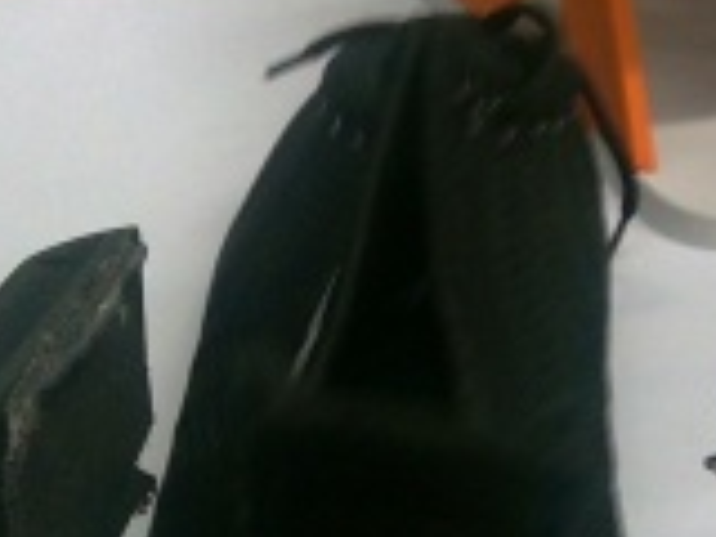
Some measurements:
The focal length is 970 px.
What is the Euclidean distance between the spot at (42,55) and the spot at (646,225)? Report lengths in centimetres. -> 23.9 centimetres
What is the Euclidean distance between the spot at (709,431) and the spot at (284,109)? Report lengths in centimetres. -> 19.0 centimetres
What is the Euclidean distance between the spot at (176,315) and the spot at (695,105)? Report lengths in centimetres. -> 20.3 centimetres
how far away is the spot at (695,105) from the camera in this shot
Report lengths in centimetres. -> 34.7 centimetres
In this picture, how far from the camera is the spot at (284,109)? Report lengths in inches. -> 13.9 inches
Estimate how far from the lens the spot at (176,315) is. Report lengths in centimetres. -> 26.2 centimetres
